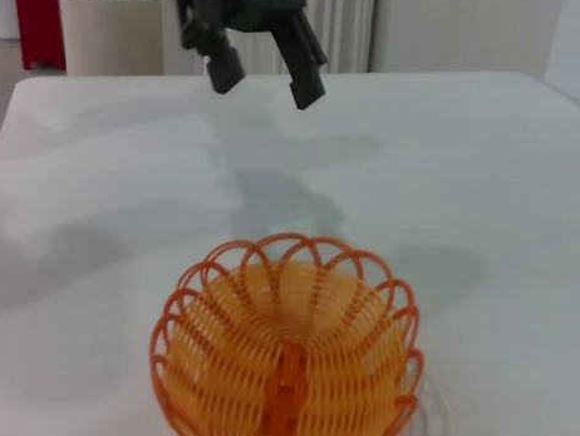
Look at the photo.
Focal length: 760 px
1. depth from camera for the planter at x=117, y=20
Approximately 2291 millimetres
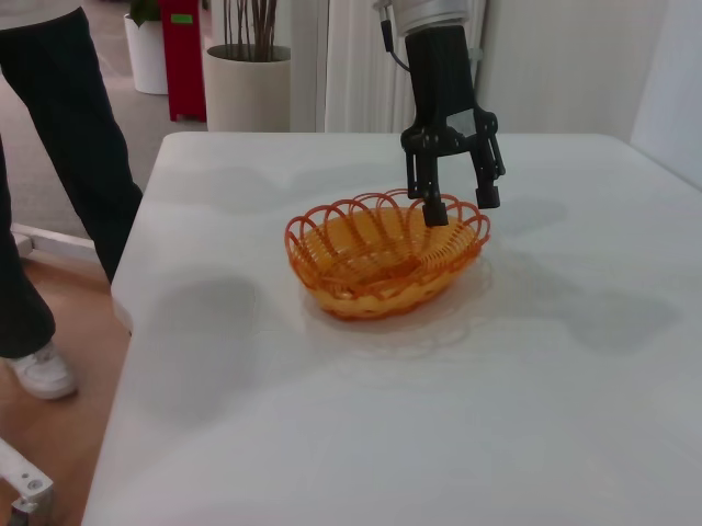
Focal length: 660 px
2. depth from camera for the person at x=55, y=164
Approximately 1350 millimetres
